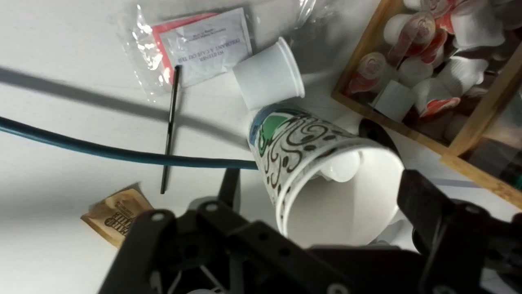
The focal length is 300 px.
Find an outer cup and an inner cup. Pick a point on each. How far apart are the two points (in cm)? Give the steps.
Outer cup: at (461, 74), depth ≈ 26.0 cm
Inner cup: at (339, 213), depth ≈ 22.3 cm
Difference across the image ≈ 16.1 cm
Depth difference = 26.0 − 22.3 = 3.7 cm
Straight-line distance = √(difference across the image² + depth difference²) = √(16.1² + 3.7²) = 16.5 cm
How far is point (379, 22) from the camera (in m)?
0.26
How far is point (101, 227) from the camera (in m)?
0.27
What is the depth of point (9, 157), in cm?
21.8
